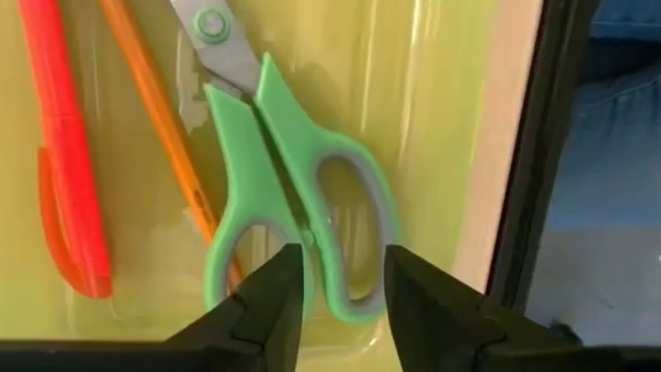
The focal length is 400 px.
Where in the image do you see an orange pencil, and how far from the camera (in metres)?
(151,105), 0.131 metres

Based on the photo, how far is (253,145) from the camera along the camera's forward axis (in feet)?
0.45

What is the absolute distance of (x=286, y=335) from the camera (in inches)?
2.89

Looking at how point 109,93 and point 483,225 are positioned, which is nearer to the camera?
point 109,93

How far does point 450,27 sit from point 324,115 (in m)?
0.06

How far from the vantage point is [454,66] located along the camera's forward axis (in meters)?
0.16

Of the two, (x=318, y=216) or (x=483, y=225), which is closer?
(x=318, y=216)

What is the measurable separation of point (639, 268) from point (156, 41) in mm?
1455

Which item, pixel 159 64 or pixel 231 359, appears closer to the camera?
pixel 231 359

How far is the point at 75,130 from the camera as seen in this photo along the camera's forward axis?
0.13m

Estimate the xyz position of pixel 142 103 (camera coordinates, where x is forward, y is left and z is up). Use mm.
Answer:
(135, 64, 28)

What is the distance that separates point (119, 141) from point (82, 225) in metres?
0.03

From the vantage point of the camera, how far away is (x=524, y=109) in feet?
0.54

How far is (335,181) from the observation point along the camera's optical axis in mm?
156

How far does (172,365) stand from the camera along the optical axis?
1.31 inches

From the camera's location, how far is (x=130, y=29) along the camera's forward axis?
0.408ft

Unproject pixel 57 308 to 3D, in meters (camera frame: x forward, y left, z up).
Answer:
(0.147, 0.105, -0.047)

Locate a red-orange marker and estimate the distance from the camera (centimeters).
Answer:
(58, 155), 12.5 centimeters

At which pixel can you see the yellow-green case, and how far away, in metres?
[435, 80], 0.156 metres

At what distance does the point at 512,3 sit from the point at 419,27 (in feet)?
0.12
